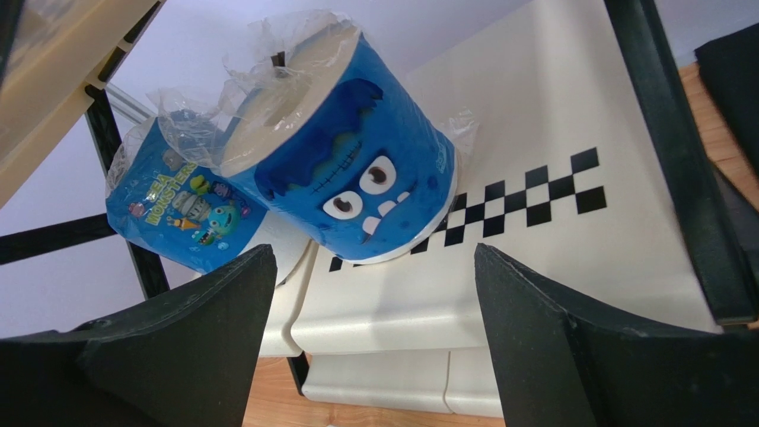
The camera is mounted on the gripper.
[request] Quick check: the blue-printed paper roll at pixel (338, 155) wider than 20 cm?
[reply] nope
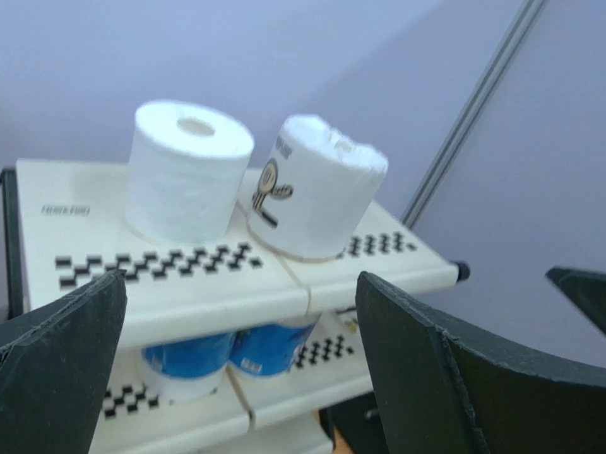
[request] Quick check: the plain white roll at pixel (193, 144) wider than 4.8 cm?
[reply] yep
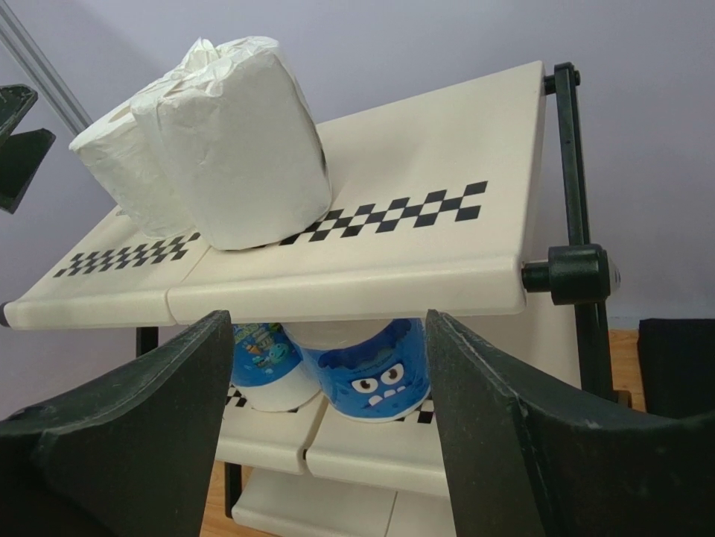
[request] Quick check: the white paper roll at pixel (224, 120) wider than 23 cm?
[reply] nope
